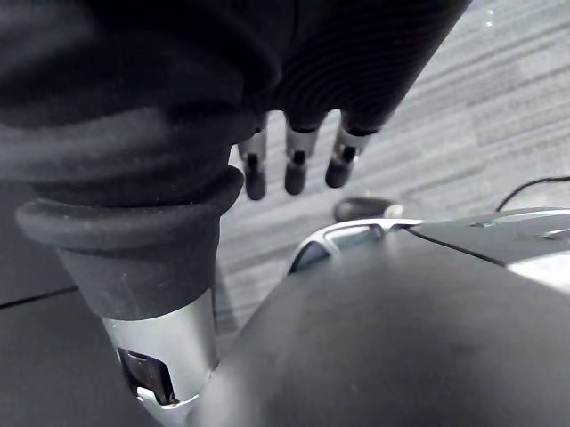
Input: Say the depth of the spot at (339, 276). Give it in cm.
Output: 10.6 cm
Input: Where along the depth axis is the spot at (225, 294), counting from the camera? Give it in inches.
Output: 25.1 in
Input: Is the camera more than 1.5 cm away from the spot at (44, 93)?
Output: yes
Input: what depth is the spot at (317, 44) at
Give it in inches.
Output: 2.4 in
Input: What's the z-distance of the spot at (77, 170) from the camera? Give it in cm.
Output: 4.1 cm
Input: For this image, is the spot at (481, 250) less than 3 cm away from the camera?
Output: no
